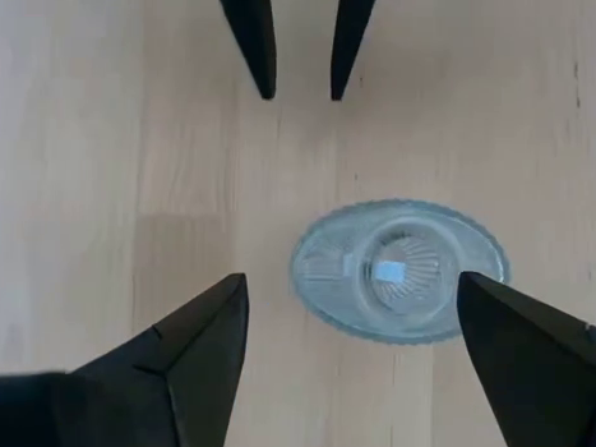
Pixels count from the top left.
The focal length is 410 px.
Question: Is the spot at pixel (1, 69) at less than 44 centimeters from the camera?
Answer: yes

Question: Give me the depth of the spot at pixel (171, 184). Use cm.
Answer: around 19.8 centimeters

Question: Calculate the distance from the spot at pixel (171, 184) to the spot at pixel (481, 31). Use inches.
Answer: around 6.5 inches

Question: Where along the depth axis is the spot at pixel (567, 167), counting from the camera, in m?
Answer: around 0.189 meters

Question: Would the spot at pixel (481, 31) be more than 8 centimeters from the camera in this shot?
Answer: yes

